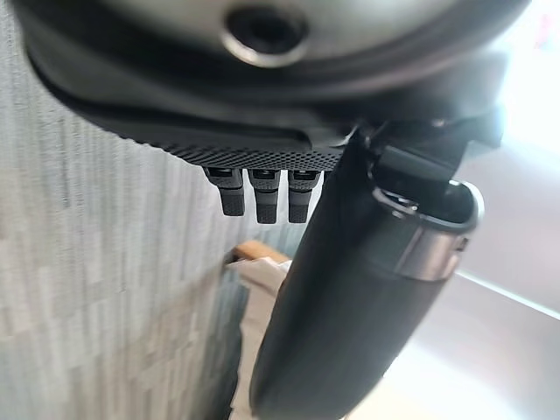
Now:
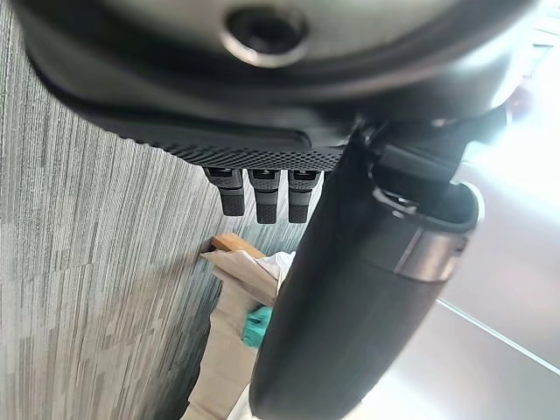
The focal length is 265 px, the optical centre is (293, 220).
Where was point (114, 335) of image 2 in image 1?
[155, 353]
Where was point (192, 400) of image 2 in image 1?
[234, 405]
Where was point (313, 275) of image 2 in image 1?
on the gripper
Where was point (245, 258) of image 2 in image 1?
[268, 264]
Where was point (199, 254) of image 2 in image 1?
[225, 265]
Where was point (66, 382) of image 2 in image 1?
[117, 402]
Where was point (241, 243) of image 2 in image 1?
[263, 249]
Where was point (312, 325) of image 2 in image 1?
on the gripper
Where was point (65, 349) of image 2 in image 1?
[112, 372]
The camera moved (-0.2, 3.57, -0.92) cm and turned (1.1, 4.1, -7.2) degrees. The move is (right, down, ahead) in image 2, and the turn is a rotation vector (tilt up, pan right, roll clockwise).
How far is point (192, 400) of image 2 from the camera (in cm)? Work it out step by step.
In image 1: (234, 405)
Lens distortion: small
Corrected for the turn = (234, 405) rotated by (-1.1, -4.1, 7.2) degrees = (189, 406)
Shift in y = 406 − 400 = 6 px, too small to triangulate
Estimated depth ≈ 148.4 cm
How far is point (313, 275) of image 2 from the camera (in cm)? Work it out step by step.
In image 1: it moves with the camera, so can't triangulate
Estimated depth ≈ 6.6 cm
